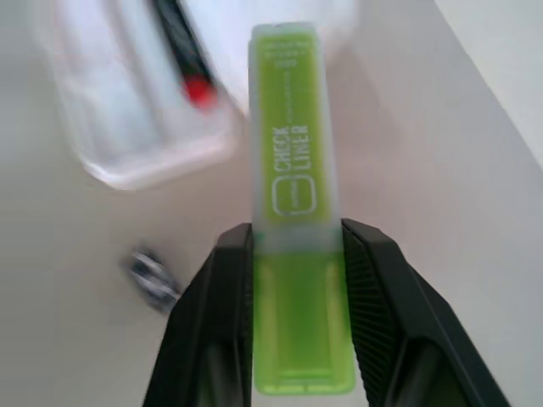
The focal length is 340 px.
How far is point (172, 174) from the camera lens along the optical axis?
19.4 cm

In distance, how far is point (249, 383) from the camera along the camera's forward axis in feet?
0.233

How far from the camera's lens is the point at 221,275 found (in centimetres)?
6.7

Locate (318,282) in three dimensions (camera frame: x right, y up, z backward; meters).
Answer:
(0.013, -0.020, -0.085)

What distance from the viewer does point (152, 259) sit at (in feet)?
0.578

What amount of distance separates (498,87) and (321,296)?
10.14 inches

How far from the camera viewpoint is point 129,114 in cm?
20.5

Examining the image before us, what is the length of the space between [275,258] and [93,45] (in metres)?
0.208

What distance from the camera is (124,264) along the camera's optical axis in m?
0.174

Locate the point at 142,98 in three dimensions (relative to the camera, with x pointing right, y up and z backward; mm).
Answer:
(-78, 65, -208)

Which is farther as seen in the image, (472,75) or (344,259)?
(472,75)

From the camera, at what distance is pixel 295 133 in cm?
9.6

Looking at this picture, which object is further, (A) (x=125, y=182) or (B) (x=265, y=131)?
(A) (x=125, y=182)

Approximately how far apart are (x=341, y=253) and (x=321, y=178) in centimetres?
2.1

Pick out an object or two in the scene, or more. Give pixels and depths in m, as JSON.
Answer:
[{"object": "green marker", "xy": [295, 187], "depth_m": 0.091}]

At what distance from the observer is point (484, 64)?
0.257 meters

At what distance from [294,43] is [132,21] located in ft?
0.549

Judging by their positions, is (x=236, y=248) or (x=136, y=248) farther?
(x=136, y=248)
